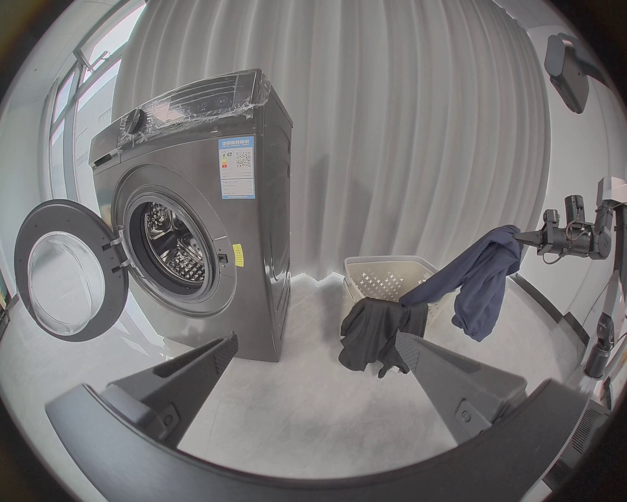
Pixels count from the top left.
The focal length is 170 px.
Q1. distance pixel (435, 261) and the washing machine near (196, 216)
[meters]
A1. Around 1.28 meters, point to point.

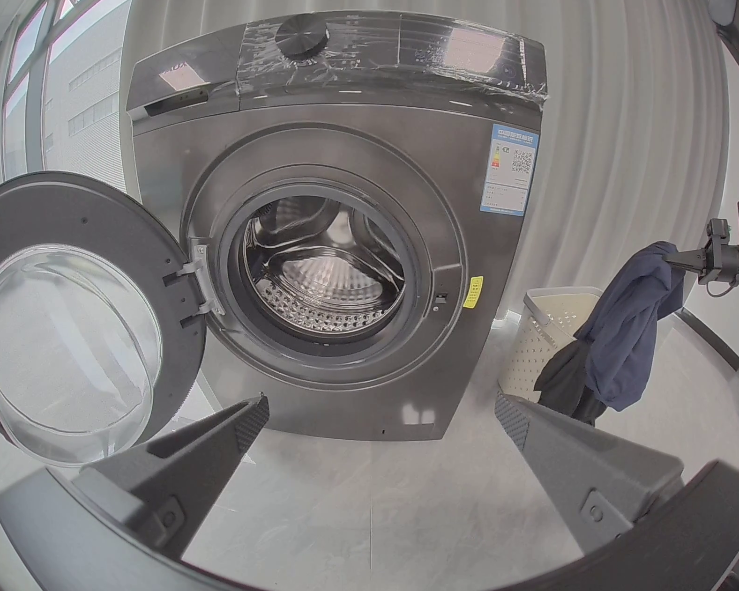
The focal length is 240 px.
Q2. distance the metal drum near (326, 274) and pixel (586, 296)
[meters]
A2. Around 0.87 meters, point to point.

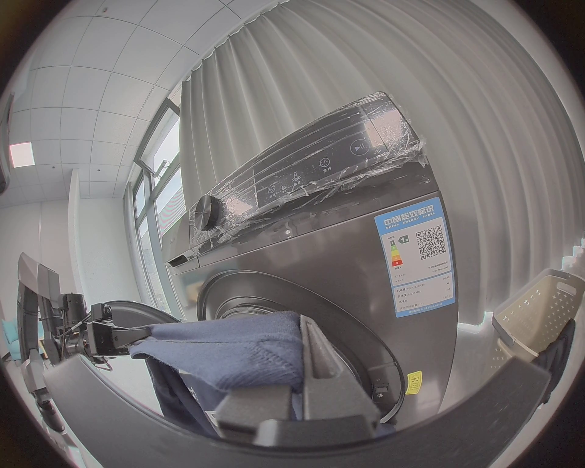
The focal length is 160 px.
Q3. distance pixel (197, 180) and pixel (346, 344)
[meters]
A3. Around 1.29 meters, point to point.

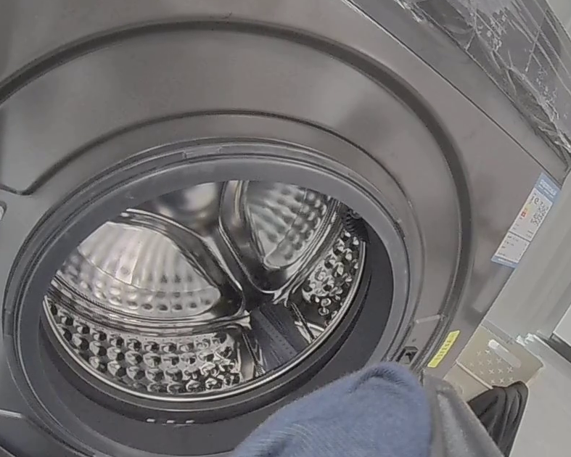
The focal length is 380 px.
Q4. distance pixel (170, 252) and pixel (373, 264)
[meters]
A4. Around 0.33 meters, point to point.

